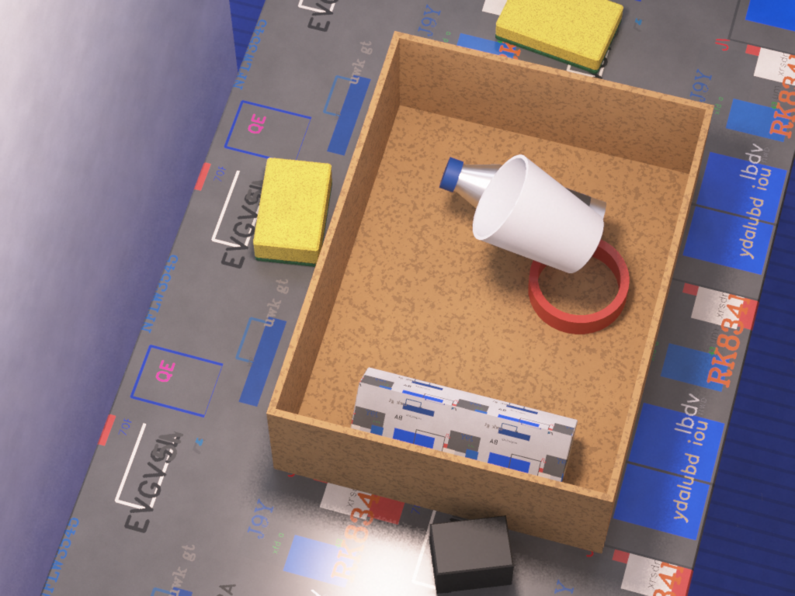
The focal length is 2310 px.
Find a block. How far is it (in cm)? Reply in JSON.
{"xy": [471, 554], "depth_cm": 197.3}
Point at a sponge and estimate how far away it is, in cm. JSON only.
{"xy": [562, 29], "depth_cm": 224.1}
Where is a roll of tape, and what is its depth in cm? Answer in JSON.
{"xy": [588, 320], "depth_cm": 209.7}
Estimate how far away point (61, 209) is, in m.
2.360
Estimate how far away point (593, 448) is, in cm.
206.6
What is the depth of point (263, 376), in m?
2.103
